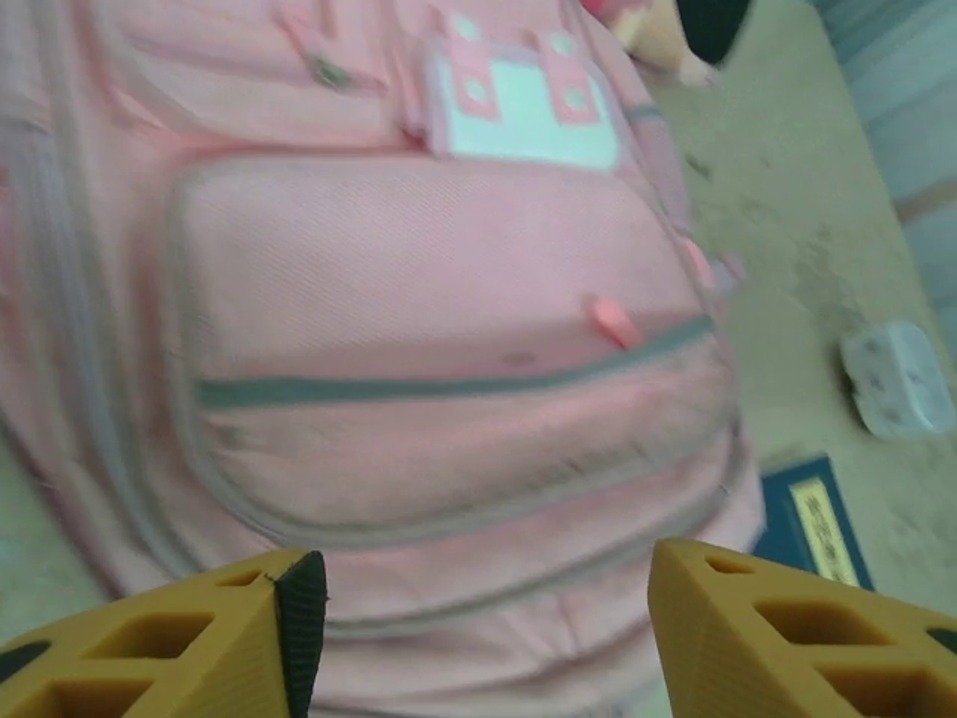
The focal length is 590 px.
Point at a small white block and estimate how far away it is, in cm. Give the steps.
Location: (897, 382)
Edges: (881, 325), (913, 437)
Span in the image = √((913 − 881)² + (437 − 325)²) = 116 px
Real span ≈ 9.0 cm
Distance = focal length × real span ÷ span in the image = 590 × 9.0 ÷ 116 = 45.8 cm
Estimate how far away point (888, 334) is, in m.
0.45
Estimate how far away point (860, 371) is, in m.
0.46
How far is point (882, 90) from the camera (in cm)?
68.7
